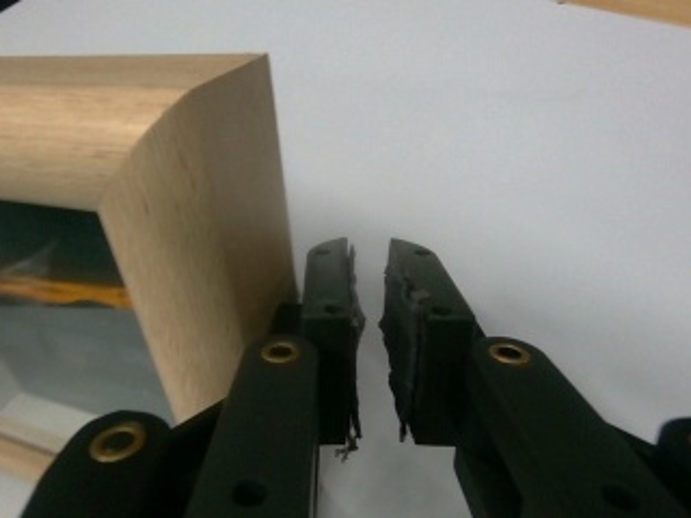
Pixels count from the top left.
1. Distance of point (519,143) relative to point (644,223) (cm)?
5.8cm
2. Work out how far point (644,223) is from the camera's viewpoint. I need it in cm.
17.2cm
3. Tell me the distance from the viewpoint to point (210,210). I need it in cm.
7.3cm
4. Calculate the distance from point (396,31) to point (430,339). I need it in cm.
23.6cm
5. Work out how far point (210,210) is from point (214,251). I need it in cm.
0.7cm
6. Am I right that point (361,134) is closer to the camera than point (430,339), or not?
no
7. Which is further into the scene, point (214,251) or point (519,143)?
point (519,143)
